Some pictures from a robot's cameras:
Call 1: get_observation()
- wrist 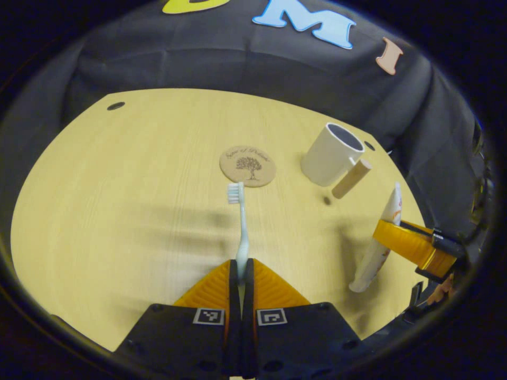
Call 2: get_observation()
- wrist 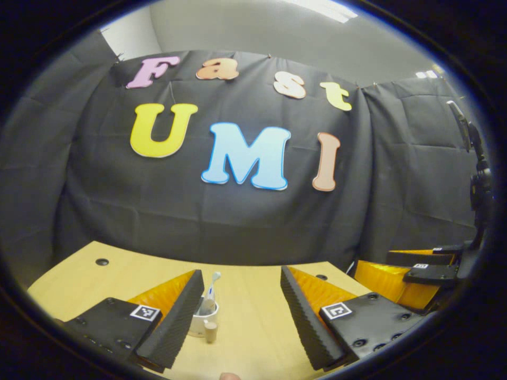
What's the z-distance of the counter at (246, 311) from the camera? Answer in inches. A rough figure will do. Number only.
15
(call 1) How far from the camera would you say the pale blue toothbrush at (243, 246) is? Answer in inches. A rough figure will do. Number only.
6
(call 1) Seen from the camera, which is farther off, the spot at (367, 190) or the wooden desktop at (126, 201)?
spot at (367, 190)
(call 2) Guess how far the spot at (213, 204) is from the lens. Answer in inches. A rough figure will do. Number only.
30
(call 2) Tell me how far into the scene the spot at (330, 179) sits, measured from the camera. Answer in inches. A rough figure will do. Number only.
34
